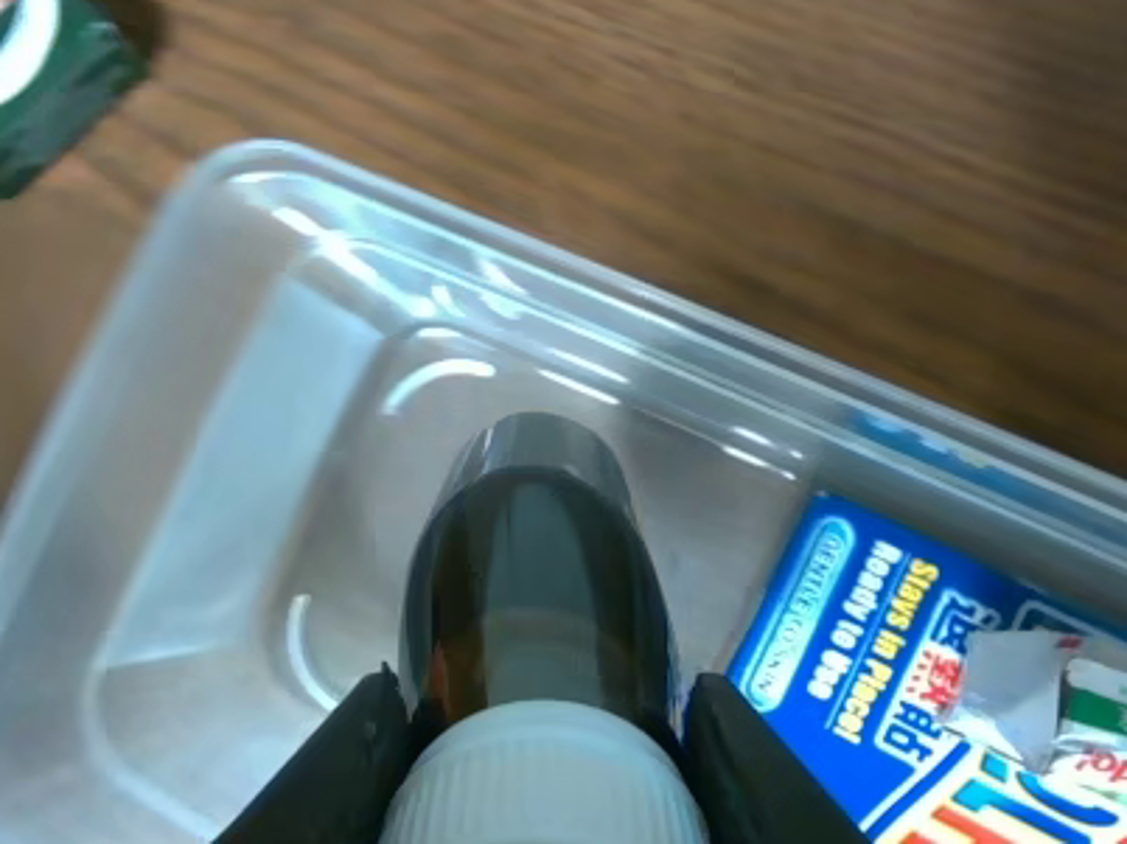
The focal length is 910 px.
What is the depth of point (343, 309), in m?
0.224
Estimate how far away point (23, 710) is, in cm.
15.9
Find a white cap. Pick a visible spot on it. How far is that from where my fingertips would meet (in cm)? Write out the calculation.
Where the fingertips would meet: at (545, 748), depth ≈ 9.5 cm
White cap: at (545, 822), depth ≈ 7.1 cm
Forward = object depth - fingertip depth = 7.1 - 9.5 = -2.4 cm
Right of the fingertips ≈ 0.0 cm
Down from the fingertips ≈ -0.3 cm
Distance = sqrt(forward^2 + right^2 + down^2) = sqrt((-2.4)^2 + 0.0^2 + (-0.3)^2) = 2.4 cm
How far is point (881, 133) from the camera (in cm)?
24.0
